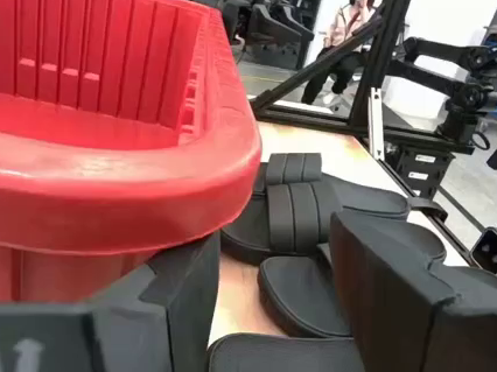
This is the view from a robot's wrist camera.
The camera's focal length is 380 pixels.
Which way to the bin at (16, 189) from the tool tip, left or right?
Left.
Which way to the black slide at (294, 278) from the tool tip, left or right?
Right.
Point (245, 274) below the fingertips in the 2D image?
Yes.
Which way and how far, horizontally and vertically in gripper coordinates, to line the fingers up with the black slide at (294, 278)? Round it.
3 cm to the right, 15 cm down.
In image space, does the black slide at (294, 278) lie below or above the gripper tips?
Below.
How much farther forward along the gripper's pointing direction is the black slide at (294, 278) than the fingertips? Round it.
18 cm.
